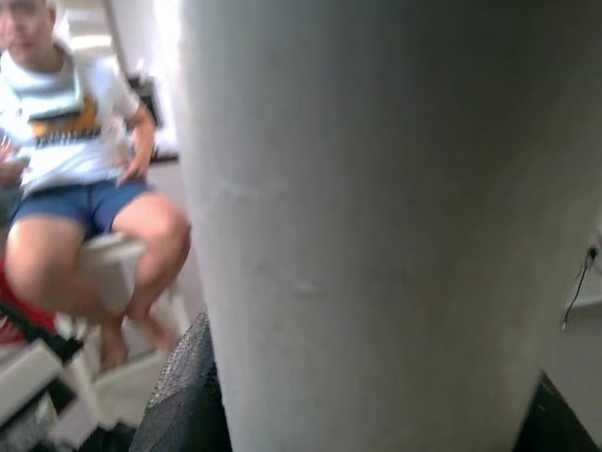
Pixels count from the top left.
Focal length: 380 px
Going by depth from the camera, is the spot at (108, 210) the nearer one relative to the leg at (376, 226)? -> No.
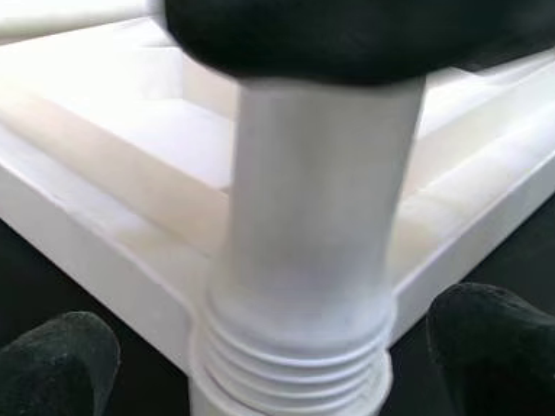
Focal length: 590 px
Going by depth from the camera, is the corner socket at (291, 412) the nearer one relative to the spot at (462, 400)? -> No.
